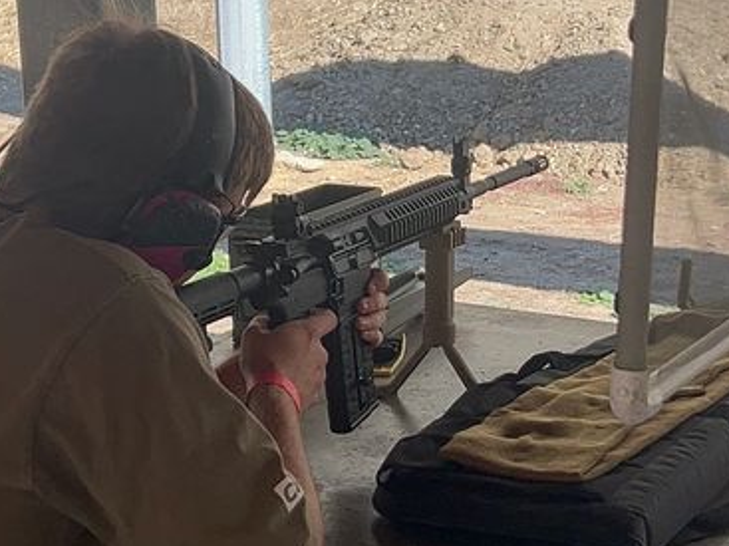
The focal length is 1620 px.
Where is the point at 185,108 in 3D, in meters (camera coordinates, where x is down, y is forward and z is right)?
(-0.12, 1.20, -0.13)

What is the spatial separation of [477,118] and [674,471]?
610 cm

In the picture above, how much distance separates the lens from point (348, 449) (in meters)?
1.74

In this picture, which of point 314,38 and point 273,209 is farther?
point 314,38

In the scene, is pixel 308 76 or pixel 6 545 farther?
pixel 308 76

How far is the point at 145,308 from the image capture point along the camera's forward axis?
3.62 ft

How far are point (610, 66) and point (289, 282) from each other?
6.16 meters

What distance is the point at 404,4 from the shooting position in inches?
333

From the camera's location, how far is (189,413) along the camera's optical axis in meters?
1.09

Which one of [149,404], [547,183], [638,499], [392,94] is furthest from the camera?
[392,94]

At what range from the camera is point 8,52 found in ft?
29.2

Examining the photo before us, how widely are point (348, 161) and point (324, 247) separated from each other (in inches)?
219

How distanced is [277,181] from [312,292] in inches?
198

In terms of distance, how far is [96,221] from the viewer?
118cm

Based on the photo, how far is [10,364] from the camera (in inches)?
42.8

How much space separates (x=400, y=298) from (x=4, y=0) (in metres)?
7.43

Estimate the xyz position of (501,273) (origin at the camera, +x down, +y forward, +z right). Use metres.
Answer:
(0.00, 5.39, 0.46)

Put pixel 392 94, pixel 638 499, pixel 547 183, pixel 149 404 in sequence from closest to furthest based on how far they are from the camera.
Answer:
1. pixel 149 404
2. pixel 638 499
3. pixel 547 183
4. pixel 392 94

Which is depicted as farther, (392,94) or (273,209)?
(392,94)

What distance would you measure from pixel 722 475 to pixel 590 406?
0.55 ft

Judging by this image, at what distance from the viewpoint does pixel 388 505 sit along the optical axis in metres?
1.49

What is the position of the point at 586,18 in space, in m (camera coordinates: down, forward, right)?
(-1.22, 7.78, 1.07)

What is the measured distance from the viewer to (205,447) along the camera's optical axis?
1.09 meters
